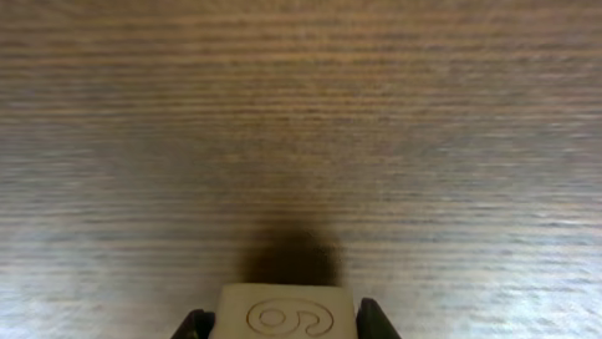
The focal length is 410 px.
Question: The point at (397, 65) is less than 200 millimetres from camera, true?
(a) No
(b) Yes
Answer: (b)

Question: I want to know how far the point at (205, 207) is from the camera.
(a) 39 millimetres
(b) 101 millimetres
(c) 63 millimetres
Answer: (b)

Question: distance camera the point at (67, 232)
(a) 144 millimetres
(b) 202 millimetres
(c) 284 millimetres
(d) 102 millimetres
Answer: (d)

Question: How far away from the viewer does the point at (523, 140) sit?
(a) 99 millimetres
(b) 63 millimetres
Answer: (a)

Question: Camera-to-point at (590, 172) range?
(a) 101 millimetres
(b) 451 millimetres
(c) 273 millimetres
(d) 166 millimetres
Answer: (a)

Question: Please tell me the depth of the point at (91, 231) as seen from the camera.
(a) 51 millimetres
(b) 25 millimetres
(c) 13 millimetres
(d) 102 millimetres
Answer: (d)

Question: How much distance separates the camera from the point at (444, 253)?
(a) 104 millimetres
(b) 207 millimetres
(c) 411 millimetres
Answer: (a)

